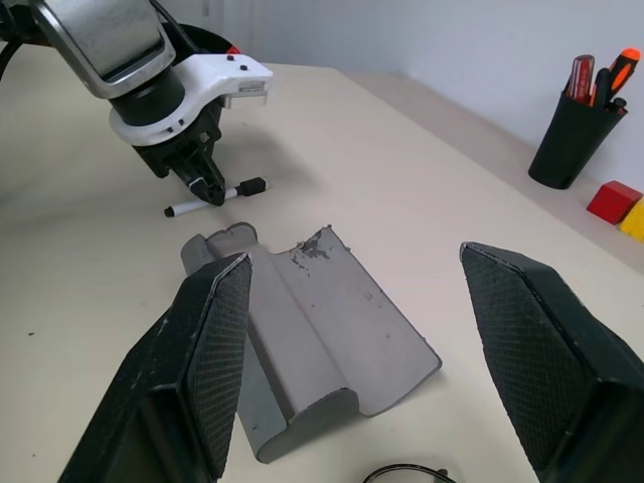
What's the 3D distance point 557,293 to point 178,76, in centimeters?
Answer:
28.5 cm
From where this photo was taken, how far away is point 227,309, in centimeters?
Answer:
8.1 cm
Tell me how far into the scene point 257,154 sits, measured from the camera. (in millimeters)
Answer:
466 mm
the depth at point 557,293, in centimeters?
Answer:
7.0 cm
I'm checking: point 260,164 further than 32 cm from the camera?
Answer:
Yes
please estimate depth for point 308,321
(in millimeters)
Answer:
269 mm
